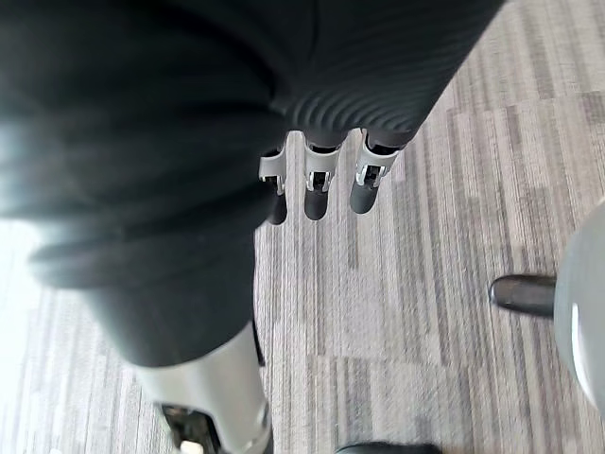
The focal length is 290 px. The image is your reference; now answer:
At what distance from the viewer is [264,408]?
2.74 inches

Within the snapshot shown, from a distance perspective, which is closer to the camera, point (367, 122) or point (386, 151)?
point (367, 122)

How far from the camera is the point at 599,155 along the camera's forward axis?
48.3cm

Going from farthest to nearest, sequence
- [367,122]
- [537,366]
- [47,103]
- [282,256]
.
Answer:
1. [282,256]
2. [537,366]
3. [367,122]
4. [47,103]

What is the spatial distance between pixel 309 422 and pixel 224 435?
0.611 metres

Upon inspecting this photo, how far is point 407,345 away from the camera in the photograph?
538mm

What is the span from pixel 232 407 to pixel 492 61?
76.4 centimetres

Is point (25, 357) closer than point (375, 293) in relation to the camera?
No

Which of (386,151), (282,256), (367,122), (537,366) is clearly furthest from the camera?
(282,256)

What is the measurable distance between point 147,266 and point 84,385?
1074 millimetres

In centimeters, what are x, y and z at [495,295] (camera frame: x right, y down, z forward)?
(35.5, 10.2, 50.5)

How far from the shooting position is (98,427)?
780mm

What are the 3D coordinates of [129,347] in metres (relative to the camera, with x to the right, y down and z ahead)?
(-0.031, 0.021, 0.054)

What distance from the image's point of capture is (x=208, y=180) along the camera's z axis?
5.0cm

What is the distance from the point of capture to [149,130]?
1.65 inches

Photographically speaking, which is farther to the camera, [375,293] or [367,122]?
[375,293]

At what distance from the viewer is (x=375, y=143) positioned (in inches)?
4.77

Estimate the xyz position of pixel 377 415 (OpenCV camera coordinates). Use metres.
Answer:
(0.154, 0.333, 0.534)

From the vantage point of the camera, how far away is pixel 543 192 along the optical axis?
0.506 m

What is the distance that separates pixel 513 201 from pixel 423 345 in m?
0.311

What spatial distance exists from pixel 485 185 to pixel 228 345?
0.621 metres

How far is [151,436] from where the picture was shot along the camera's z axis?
701mm

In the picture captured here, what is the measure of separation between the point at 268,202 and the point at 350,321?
0.560m
